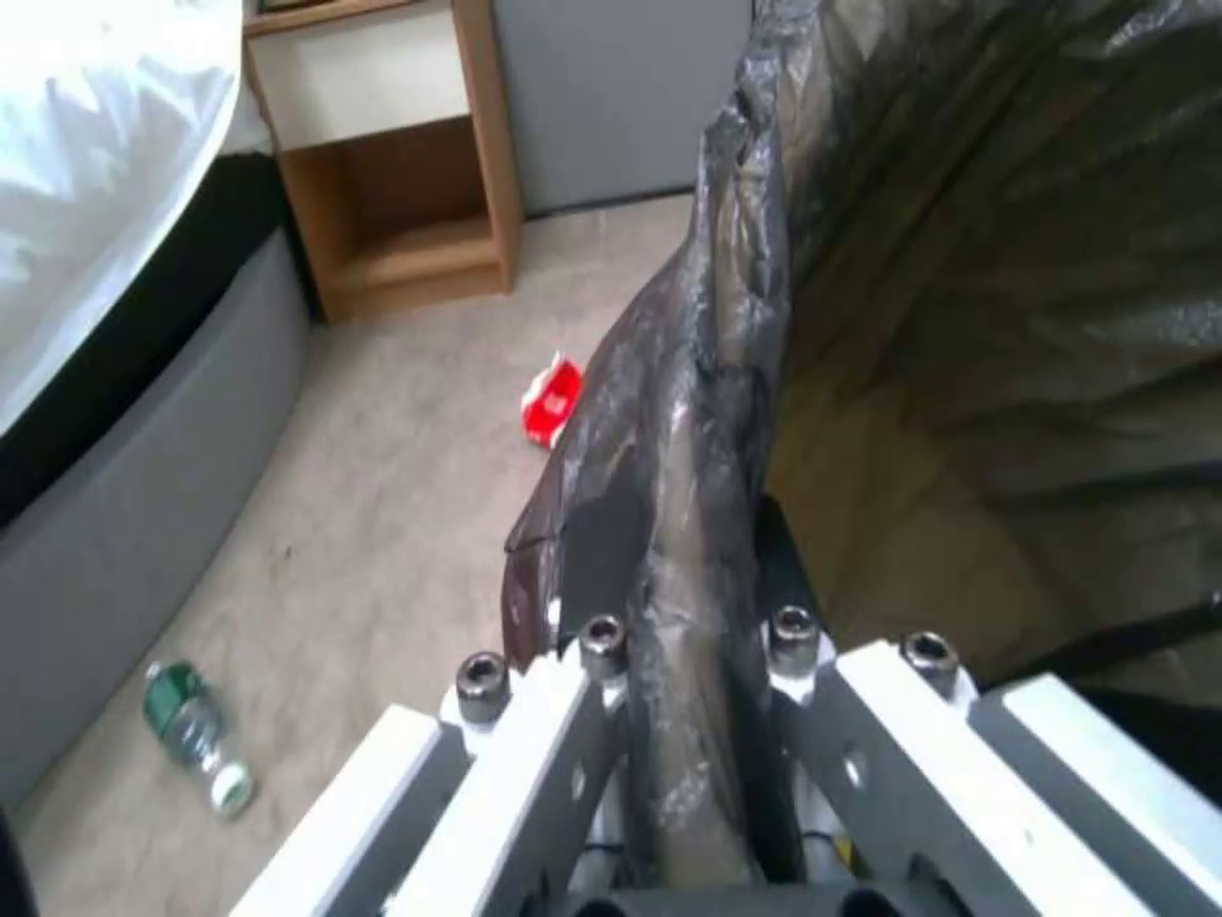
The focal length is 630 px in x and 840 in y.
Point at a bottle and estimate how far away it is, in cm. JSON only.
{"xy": [185, 717], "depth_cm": 62.0}
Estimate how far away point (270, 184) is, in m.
1.128
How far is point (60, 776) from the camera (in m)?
0.627
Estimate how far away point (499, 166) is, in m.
1.284
